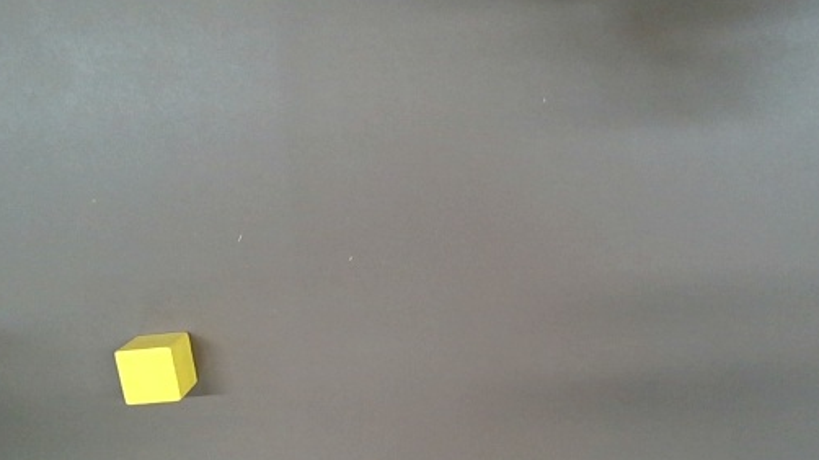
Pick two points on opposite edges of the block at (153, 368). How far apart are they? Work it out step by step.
Real span ≈ 6.4 cm
Edge pixels: (118, 374), (194, 363)
Span in pixels = √((194 - 118)² + (374 - 363)²) = 77 px
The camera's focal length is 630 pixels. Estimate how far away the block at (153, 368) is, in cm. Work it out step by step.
Depth = focal length × real span / span in pixels = 630 × 6.4 / 77 = 52.4 cm
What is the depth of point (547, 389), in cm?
59.0
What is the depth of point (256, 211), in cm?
55.0
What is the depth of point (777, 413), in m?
0.592
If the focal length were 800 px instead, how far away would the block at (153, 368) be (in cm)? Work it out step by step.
Depth = focal length × real span / span in pixels = 800 × 6.4 / 77 = 66.5 cm
